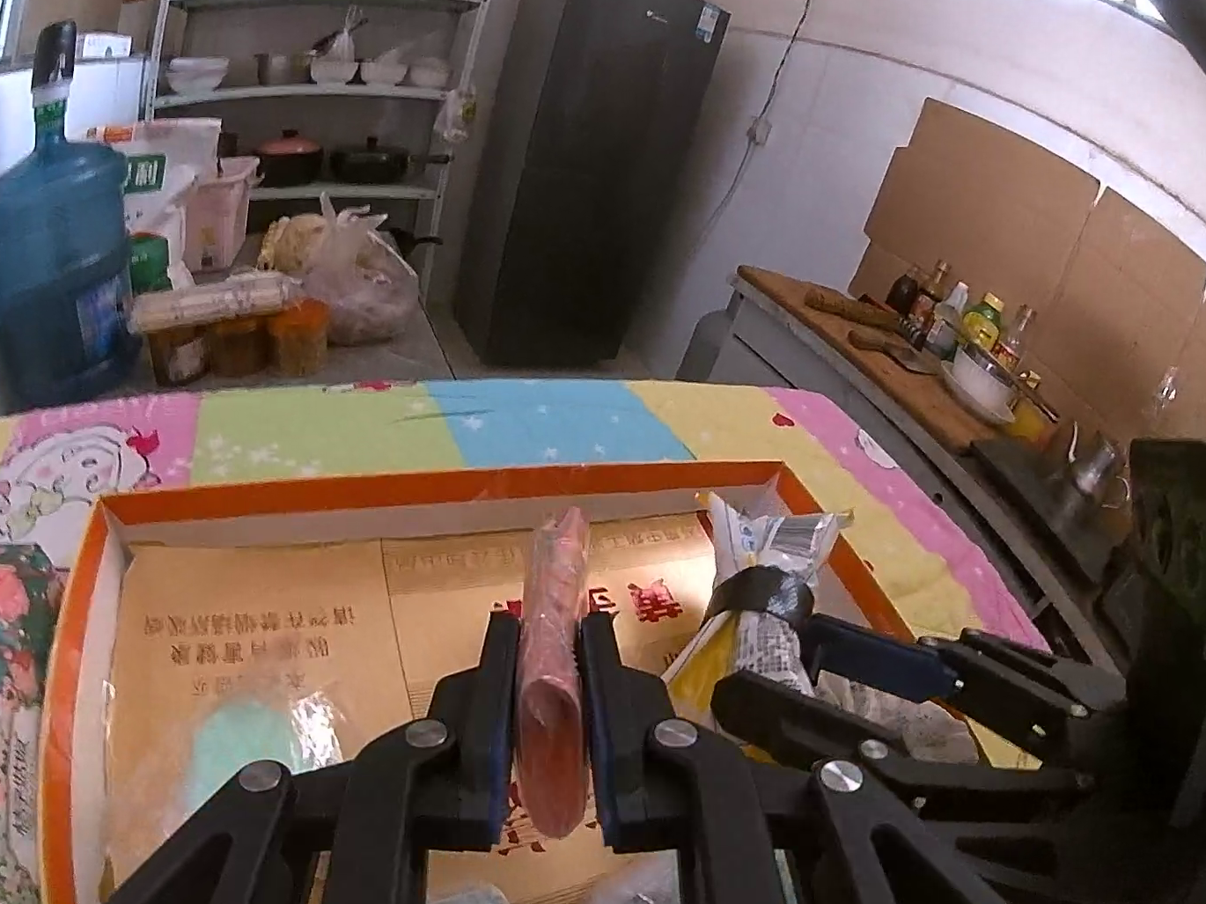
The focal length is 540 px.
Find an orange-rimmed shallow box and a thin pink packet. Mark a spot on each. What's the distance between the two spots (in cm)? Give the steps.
Orange-rimmed shallow box: pixel (419, 484), depth ≈ 18.9 cm
Thin pink packet: pixel (551, 667), depth ≈ 9.6 cm
Offset across the image ≈ 5.9 cm
Depth offset = 18.9 - 9.6 = 9.3 cm
Total distance = √(offset across the image² + depth offset²) = √(5.9² + 9.3²) = 11.0 cm
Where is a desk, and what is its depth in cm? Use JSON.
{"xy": [560, 421], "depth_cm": 29.8}
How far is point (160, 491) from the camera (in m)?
0.149
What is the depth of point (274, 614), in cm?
16.1
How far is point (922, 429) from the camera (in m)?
0.679
